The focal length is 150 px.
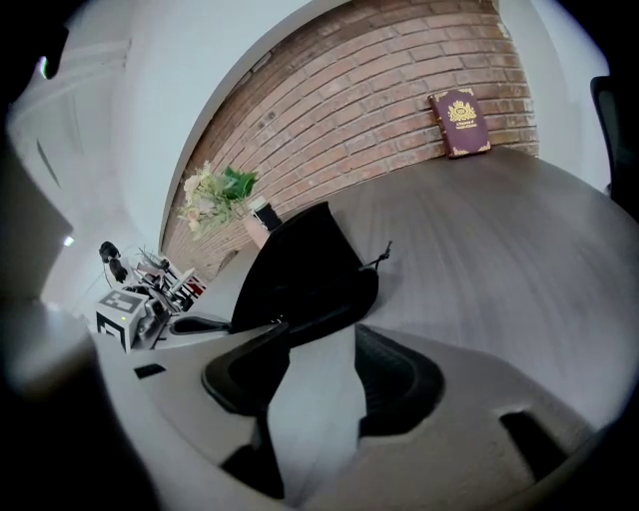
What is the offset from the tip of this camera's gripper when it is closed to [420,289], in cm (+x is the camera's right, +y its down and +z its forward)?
(11.9, -0.8, 3.9)

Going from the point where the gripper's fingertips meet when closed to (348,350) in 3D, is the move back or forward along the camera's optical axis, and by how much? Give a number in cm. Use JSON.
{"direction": "forward", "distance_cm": 3.0}

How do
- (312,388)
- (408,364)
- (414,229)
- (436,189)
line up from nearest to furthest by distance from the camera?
(408,364) < (312,388) < (414,229) < (436,189)

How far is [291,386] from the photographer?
0.128 meters

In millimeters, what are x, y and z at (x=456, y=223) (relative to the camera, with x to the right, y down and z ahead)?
(211, -41, 183)

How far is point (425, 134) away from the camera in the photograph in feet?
1.306

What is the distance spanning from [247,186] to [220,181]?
89 mm

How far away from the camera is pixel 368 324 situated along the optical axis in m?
0.147

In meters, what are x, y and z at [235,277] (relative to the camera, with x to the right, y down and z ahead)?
(-0.282, 0.094, 0.457)

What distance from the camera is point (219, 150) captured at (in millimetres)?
694

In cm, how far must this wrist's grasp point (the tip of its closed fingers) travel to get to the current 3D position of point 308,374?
8.5

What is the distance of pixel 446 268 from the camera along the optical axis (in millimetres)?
145

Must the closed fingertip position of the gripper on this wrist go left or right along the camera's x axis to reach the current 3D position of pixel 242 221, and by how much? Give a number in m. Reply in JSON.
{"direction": "left", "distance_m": 0.251}

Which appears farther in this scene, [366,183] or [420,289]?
[366,183]

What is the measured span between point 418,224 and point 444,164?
1.177 feet

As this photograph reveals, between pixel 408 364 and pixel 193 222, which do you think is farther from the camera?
pixel 193 222

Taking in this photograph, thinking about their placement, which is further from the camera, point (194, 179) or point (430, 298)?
point (194, 179)

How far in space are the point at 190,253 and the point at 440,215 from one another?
276.0 centimetres

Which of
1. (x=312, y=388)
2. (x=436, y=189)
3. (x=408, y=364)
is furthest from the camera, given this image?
(x=436, y=189)

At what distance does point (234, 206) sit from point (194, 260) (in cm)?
241.8

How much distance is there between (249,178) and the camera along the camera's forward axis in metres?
0.420

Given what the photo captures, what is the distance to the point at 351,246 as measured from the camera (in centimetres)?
28.0

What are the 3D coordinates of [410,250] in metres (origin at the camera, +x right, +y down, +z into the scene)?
(0.130, 0.000, 0.197)

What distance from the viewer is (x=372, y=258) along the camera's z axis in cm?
22.5

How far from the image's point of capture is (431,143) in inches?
16.09

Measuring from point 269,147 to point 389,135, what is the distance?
21.15 inches

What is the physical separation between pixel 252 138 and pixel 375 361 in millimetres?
897
